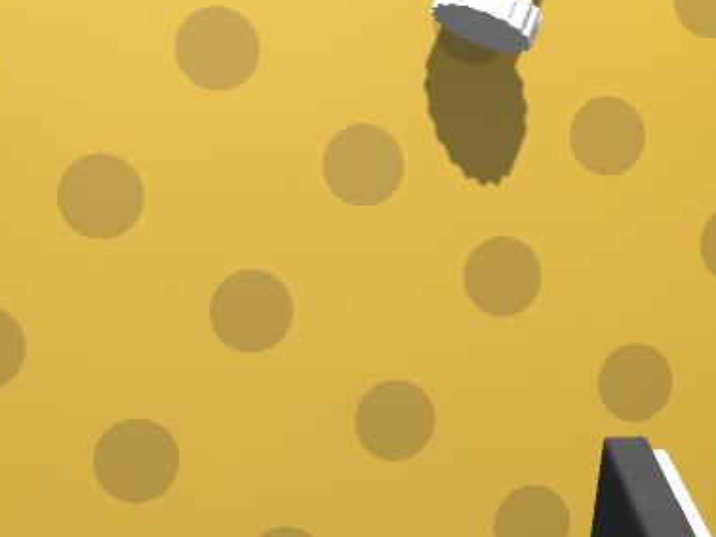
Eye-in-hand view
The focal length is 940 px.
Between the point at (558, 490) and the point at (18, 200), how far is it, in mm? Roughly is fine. 145
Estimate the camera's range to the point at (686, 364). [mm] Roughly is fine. 237
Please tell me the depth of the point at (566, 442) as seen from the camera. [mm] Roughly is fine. 232
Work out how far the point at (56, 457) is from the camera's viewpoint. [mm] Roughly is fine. 210
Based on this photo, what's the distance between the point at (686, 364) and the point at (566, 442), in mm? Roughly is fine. 36
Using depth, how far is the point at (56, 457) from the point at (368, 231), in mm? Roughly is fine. 88
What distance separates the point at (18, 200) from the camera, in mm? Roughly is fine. 206
